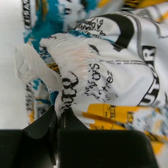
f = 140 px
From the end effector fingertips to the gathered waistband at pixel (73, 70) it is 4.9cm.
